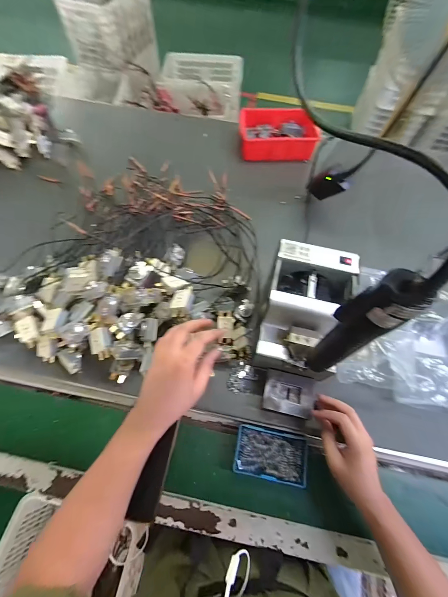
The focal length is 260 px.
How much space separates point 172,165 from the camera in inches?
26.78

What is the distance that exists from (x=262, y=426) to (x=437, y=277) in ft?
1.17

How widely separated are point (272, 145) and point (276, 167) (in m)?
0.06

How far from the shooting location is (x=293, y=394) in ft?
1.41

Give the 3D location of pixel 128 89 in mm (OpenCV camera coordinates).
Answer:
(-598, -1310, 1667)

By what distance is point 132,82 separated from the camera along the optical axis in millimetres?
1675

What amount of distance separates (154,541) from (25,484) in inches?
10.07

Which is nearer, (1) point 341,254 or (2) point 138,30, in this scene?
(1) point 341,254

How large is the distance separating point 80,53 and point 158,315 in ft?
6.86

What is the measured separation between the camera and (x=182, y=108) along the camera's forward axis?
4.688 feet

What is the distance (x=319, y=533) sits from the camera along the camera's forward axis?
38.7cm

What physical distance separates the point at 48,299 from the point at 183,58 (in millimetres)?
2020

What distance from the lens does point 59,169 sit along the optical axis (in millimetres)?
698

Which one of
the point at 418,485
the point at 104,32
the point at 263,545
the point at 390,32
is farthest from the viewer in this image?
the point at 104,32

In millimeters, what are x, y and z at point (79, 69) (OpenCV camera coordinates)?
(-830, -1311, 1532)

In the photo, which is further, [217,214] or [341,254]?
[217,214]

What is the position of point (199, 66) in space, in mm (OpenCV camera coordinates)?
(-160, -1514, 1738)

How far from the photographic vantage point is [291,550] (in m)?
0.38

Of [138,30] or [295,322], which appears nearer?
[295,322]

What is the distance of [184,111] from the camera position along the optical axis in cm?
139.7

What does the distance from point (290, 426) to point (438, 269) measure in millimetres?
354

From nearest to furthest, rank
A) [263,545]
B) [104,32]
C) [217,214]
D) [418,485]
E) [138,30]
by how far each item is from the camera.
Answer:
1. [263,545]
2. [418,485]
3. [217,214]
4. [104,32]
5. [138,30]

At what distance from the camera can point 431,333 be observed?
480 mm
